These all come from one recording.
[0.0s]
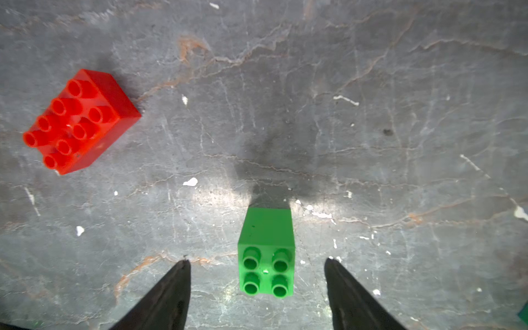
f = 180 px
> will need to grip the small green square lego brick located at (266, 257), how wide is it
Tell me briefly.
Roughly 0.031 m.
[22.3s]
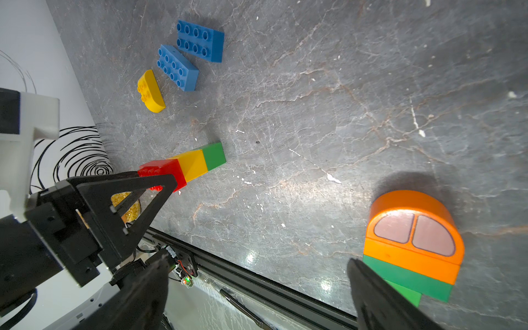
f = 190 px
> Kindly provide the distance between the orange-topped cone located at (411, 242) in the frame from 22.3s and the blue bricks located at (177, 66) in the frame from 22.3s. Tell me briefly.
Roughly 0.327 m in a straight line.
